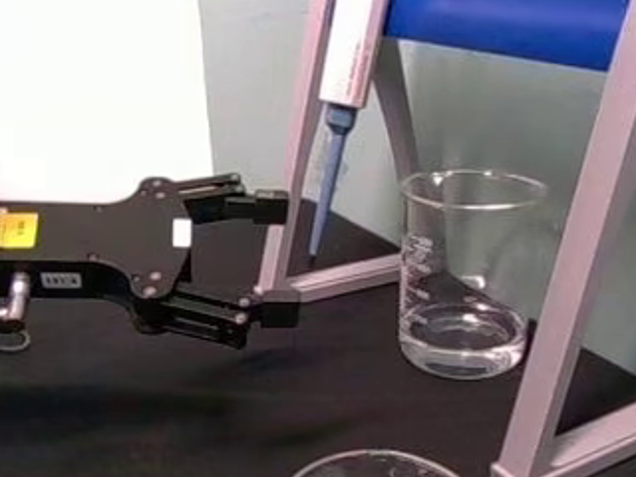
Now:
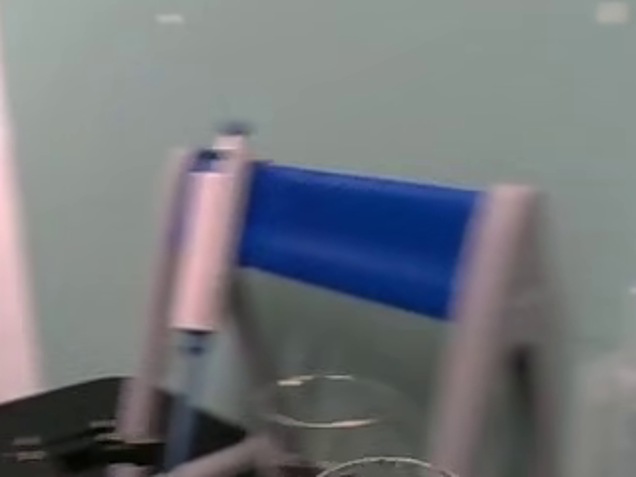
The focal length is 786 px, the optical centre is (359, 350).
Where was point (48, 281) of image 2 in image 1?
[227, 102]
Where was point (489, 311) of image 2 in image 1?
out of view
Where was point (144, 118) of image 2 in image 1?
out of view
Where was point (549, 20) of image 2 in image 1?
out of view
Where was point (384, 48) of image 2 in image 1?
out of view
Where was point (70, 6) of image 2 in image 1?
out of view
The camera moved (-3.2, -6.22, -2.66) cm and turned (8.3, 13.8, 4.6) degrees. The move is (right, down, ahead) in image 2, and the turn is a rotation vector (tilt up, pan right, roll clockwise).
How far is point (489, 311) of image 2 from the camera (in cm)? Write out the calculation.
Match in image 1: out of view, so can't triangulate
Estimated depth: about 37.8 cm
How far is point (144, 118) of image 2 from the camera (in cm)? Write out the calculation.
Match in image 1: out of view, so can't triangulate
Estimated depth: about 74.2 cm
